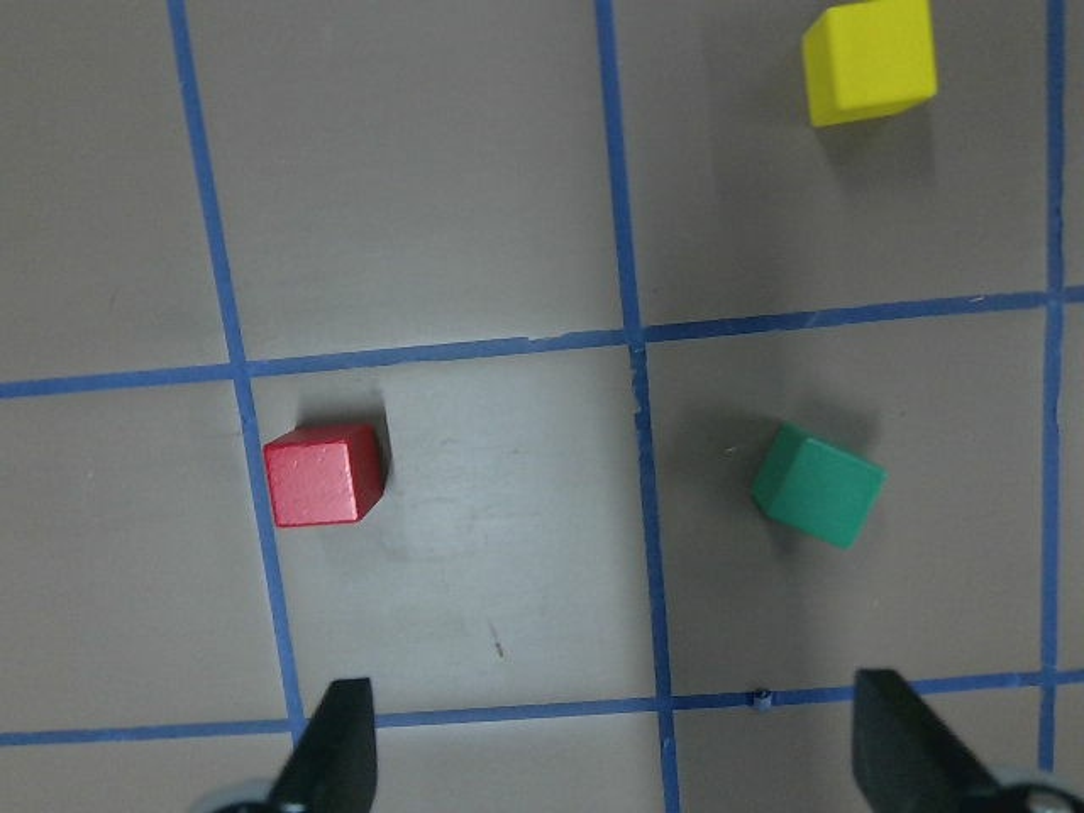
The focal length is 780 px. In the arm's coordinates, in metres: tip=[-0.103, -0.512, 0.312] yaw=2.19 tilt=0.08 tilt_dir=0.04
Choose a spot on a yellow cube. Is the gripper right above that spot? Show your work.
Yellow cube: pixel (868, 51)
Going straight down, the gripper lands at: (590, 414)
Error right in the image ≈ 0.136 m
Error up in the image ≈ 0.191 m
Image right, in the arm's axes = (cos(yaw), sin(yaw)) = (cos(2.19), sin(2.19)) = (-0.580, 0.814)
Image up, in the arm's axes = (-sin(yaw), cos(yaw)) = (-0.814, -0.580)
Move = error right × image right + error up × image up = 0.136 × (-0.580, 0.814) + 0.191 × (-0.814, -0.580) = (-0.234, 0.000) m
New position = tip + move = (-0.103, -0.512) + (-0.234, 0.000) = (-0.337, -0.512) m
Distance to move = √((-0.234)² + 0.000²) = 0.234 m
Lined up (within 0.02 m)? 0.234 ≥ 0.02, so no
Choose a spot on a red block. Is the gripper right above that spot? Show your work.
Red block: pixel (326, 478)
Going straight down, the gripper lands at: (590, 414)
Error right in the image ≈ -0.147 m
Error up in the image ≈ -0.027 m
Image right, in the arm's axes = (cos(yaw), sin(yaw)) = (cos(2.19), sin(2.19)) = (-0.580, 0.814)
Image up, in the arm's axes = (-sin(yaw), cos(yaw)) = (-0.814, -0.580)
Move = error right × image right + error up × image up = -0.147 × (-0.580, 0.814) + (-0.027) × (-0.814, -0.580) = (0.107, -0.104) m
New position = tip + move = (-0.103, -0.512) + (0.107, -0.104) = (0.004, -0.616) m
Distance to move = √(0.107² + (-0.104)²) = 0.149 m
Lined up (within 0.02 m)? 0.149 ≥ 0.02, so no
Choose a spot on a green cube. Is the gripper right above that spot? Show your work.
Green cube: pixel (810, 486)
Going straight down, the gripper lands at: (590, 414)
Error right in the image ≈ 0.120 m
Error up in the image ≈ -0.033 m
Image right, in the arm's axes = (cos(yaw), sin(yaw)) = (cos(2.19), sin(2.19)) = (-0.580, 0.814)
Image up, in the arm's axes = (-sin(yaw), cos(yaw)) = (-0.814, -0.580)
Move = error right × image right + error up × image up = 0.120 × (-0.580, 0.814) + (-0.033) × (-0.814, -0.580) = (-0.043, 0.117) m
New position = tip + move = (-0.103, -0.512) + (-0.043, 0.117) = (-0.146, -0.395) m
Distance to move = √((-0.043)² + 0.117²) = 0.125 m
Lined up (within 0.02 m)? 0.125 ≥ 0.02, so no
